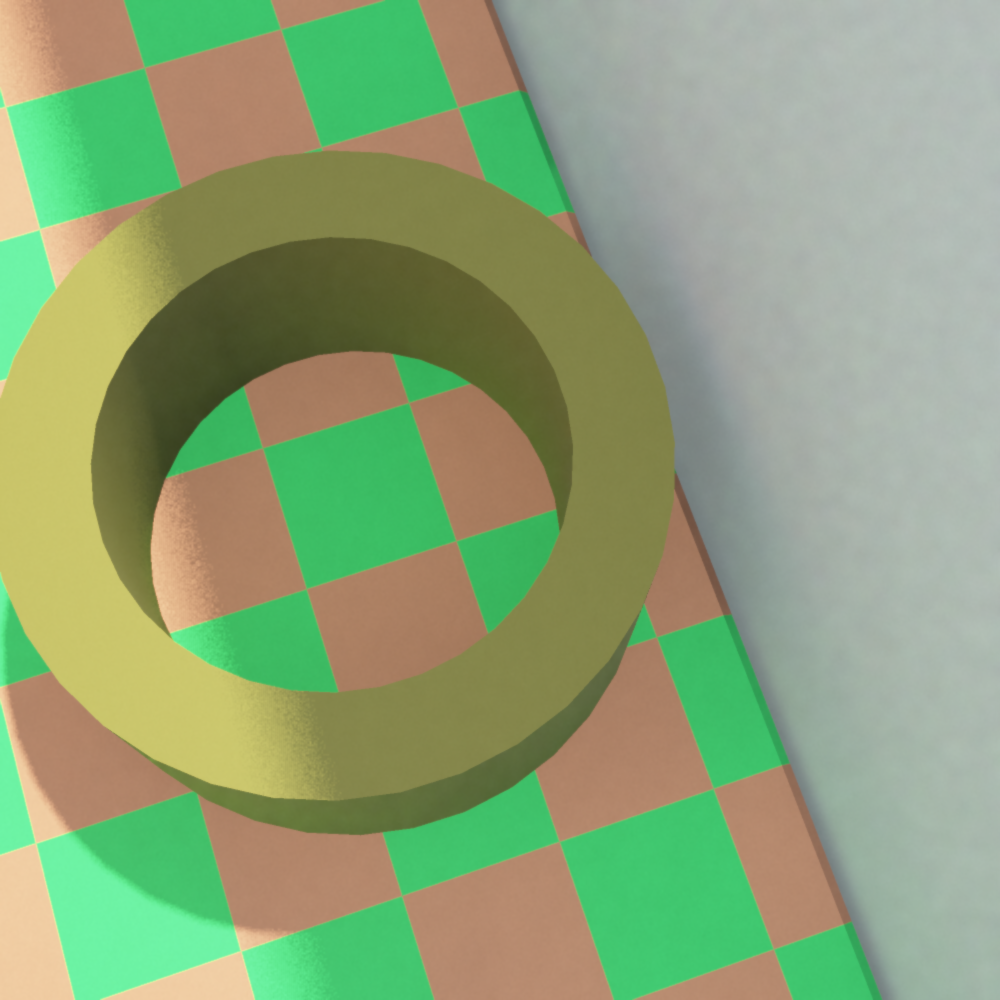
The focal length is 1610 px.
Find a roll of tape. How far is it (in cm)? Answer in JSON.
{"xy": [261, 309], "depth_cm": 28.5}
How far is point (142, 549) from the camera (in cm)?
29.0
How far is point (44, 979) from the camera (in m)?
0.276
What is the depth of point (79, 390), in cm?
25.7
